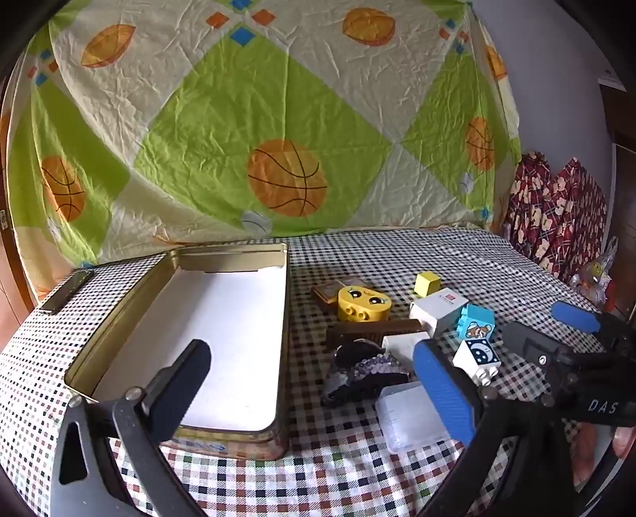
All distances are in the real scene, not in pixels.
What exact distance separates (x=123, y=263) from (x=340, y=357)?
50.7 centimetres

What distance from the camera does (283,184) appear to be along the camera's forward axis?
1.450 feet

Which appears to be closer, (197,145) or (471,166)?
(197,145)

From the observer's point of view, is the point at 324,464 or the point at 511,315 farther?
the point at 511,315

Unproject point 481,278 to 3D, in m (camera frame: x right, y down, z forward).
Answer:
(0.310, 0.012, 0.362)

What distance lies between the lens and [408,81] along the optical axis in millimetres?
388

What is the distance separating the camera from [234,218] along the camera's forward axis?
1.541 feet

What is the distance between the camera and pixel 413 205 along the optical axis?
1.757ft

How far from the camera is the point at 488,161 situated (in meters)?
0.512

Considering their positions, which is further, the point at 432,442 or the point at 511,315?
the point at 511,315

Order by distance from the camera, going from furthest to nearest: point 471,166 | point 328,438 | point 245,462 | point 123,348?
point 471,166
point 123,348
point 328,438
point 245,462

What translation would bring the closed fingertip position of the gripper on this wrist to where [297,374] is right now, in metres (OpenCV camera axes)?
(-0.012, 0.060, 0.080)

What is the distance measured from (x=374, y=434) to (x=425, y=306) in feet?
0.519

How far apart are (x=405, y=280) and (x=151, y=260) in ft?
1.605

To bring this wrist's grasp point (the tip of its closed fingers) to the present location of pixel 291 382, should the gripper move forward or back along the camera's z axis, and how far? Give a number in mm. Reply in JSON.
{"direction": "forward", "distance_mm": 71}

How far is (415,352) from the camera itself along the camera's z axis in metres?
0.107

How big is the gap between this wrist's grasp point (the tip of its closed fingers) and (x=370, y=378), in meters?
0.081

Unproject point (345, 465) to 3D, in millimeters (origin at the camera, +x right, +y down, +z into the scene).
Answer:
(24, 136, 130)

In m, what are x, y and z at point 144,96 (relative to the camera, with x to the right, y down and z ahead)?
(-0.305, -0.322, 0.279)

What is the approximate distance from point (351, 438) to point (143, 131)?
538 mm

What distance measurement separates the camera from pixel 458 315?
0.258m

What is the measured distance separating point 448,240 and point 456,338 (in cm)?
35.4

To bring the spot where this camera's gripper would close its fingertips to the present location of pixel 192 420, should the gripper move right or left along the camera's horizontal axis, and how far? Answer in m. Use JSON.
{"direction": "left", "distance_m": 0.094}

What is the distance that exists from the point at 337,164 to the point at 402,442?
1.509 ft

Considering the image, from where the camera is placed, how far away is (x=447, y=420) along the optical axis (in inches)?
2.63

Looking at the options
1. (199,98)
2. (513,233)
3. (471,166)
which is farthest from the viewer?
(513,233)

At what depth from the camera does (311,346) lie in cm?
24.3
